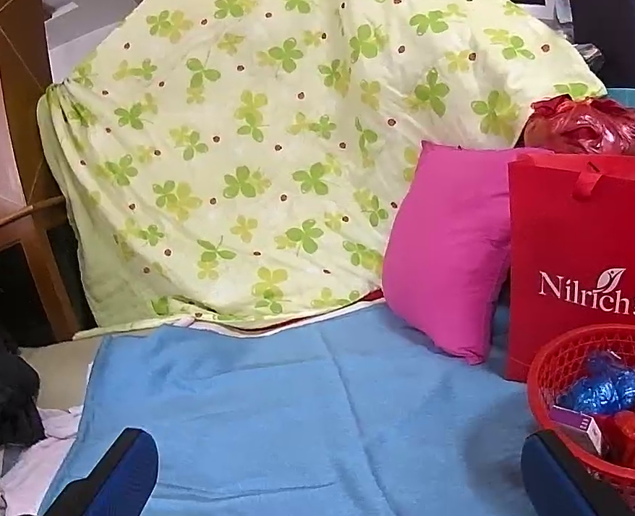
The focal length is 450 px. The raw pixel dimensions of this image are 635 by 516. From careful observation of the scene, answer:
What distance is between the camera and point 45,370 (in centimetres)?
91.1

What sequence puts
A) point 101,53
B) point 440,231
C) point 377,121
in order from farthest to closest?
point 101,53
point 377,121
point 440,231

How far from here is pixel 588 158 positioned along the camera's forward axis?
1.712 feet

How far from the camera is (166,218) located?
1181mm

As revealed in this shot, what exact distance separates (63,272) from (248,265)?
55.8 centimetres

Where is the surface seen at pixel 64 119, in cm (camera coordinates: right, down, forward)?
(-75.5, -43.3, 113.0)

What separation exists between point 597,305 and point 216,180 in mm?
1014

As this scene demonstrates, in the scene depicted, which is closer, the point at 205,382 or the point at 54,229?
the point at 205,382

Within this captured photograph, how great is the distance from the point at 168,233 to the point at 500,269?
0.851m

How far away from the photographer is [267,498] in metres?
0.496

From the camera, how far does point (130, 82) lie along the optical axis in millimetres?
1165

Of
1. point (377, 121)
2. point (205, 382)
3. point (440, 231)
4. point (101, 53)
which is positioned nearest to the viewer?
point (440, 231)

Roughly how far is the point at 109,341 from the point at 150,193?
1.509ft

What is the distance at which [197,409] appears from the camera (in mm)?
737

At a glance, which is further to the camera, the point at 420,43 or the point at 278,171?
the point at 278,171

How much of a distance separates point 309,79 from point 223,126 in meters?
0.276

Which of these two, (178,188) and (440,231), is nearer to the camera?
(440,231)

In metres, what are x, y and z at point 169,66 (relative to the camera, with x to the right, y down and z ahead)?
(-0.432, -0.566, 1.168)

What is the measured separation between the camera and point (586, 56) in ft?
2.359

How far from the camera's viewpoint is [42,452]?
2.246ft

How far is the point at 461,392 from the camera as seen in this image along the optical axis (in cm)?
62.0

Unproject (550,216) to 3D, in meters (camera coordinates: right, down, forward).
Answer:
(0.279, -0.055, 0.481)

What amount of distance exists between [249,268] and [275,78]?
0.546 metres
